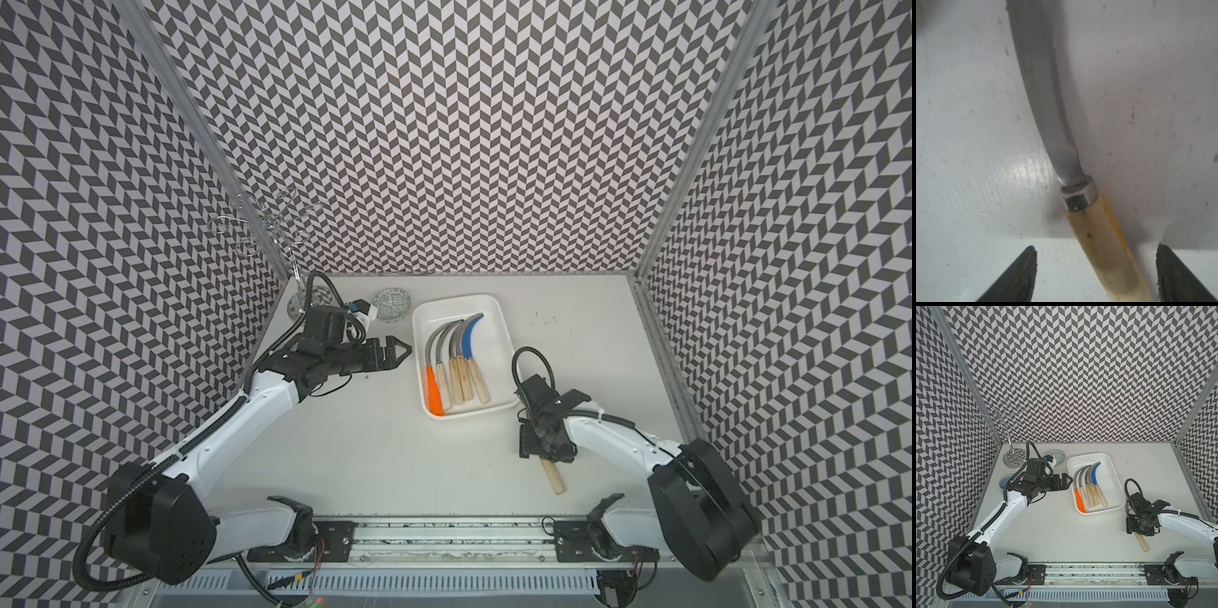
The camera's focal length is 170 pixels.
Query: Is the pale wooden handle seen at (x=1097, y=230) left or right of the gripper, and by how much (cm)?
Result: 0.5 to the right
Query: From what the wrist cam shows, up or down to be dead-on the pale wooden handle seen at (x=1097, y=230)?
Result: up
